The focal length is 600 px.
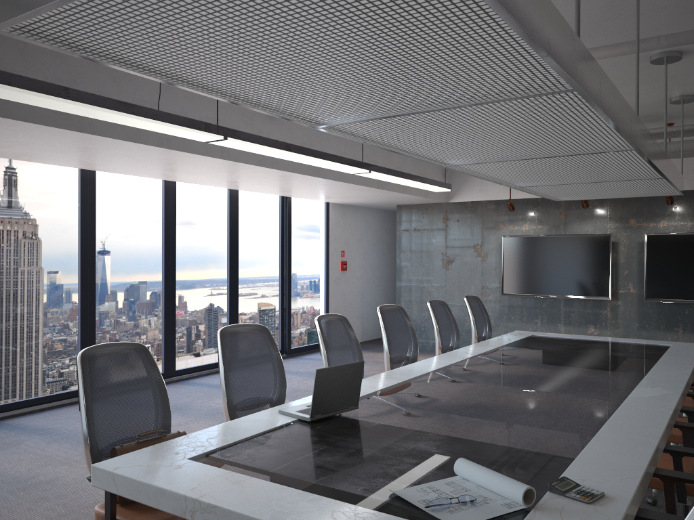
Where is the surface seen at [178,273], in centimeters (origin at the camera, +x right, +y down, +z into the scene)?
(-219, 17, 782)

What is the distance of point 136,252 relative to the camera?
7277mm

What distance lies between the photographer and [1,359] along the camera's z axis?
596 cm

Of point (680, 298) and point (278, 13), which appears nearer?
point (278, 13)

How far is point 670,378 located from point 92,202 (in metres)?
5.93

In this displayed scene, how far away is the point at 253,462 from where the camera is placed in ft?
8.20

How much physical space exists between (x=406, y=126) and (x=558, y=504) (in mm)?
2011

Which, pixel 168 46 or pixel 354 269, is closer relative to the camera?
pixel 168 46

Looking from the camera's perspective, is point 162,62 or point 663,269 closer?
point 162,62

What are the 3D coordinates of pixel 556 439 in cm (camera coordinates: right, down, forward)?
(99, 85, 284)

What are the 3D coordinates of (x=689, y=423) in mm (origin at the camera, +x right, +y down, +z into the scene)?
(1994, 952, 3498)

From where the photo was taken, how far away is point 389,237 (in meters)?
12.3

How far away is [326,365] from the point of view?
14.2ft

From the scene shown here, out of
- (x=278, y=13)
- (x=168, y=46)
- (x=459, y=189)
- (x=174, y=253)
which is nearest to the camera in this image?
(x=278, y=13)

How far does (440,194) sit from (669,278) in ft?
11.8

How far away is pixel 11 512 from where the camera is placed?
12.3ft

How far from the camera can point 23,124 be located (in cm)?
428

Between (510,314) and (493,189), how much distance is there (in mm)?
2039

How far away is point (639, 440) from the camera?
2.81 m

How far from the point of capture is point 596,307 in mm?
8872

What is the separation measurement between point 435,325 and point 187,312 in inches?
142

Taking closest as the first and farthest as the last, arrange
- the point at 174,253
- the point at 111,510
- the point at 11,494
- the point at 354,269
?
1. the point at 111,510
2. the point at 11,494
3. the point at 174,253
4. the point at 354,269

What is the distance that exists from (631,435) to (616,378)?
4.94 ft
